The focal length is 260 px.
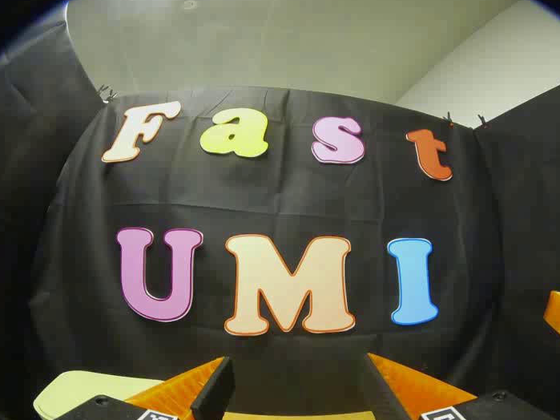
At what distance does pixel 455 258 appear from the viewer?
637 millimetres

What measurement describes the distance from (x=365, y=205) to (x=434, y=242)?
0.253 meters

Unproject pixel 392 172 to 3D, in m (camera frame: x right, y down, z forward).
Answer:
(0.363, -0.148, 0.777)

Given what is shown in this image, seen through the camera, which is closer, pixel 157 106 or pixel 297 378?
pixel 297 378

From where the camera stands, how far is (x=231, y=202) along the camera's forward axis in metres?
0.719

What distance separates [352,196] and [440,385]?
2.259 ft

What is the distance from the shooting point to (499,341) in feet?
1.464

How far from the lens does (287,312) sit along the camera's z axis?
0.600m

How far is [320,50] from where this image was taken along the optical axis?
1686mm

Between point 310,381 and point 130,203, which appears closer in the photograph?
point 310,381

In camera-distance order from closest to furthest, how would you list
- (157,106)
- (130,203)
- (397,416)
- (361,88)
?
(397,416) → (130,203) → (157,106) → (361,88)

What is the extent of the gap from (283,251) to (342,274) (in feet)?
0.569

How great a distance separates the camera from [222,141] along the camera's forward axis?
801 millimetres

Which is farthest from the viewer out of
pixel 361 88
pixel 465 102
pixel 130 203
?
pixel 361 88

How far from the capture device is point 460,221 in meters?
0.682

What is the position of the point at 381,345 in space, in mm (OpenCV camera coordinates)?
(275, 410, 563)

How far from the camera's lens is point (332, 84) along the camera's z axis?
207.9cm

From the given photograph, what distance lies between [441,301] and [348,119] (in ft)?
2.520

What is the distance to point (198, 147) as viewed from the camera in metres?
0.785

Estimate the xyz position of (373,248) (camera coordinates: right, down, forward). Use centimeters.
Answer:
(26.1, 11.7, 67.2)

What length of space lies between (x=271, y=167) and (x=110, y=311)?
0.703 metres

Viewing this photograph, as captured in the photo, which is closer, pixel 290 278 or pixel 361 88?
pixel 290 278

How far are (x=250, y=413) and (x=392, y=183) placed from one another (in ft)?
2.979
